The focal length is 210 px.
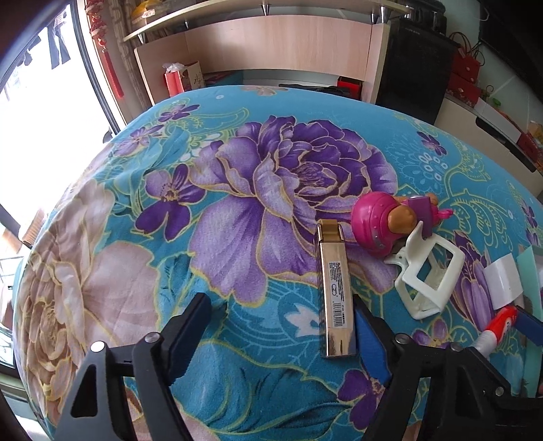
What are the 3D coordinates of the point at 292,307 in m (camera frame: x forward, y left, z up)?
(0.118, -0.010, -0.040)

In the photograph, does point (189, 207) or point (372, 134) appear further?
point (372, 134)

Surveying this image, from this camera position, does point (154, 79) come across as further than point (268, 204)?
Yes

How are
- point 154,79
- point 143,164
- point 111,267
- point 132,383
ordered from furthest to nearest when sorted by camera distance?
point 154,79
point 143,164
point 111,267
point 132,383

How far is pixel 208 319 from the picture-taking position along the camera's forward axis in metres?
0.11

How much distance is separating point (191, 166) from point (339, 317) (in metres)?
0.17

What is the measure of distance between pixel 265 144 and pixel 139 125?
0.23 metres

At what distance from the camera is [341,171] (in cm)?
17.4

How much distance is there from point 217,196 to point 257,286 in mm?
81

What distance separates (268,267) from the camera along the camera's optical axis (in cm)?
13.1

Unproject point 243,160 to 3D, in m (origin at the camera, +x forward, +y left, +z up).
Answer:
(0.181, 0.030, 0.073)

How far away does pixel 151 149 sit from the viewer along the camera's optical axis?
0.670ft

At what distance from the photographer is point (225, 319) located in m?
0.11

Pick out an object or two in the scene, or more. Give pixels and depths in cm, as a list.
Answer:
- floral cloth (170, 237): 14.4 cm

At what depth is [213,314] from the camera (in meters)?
0.12

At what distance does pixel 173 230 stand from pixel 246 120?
0.16m

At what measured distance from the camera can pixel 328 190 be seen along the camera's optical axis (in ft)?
0.53

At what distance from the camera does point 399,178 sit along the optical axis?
0.17 metres
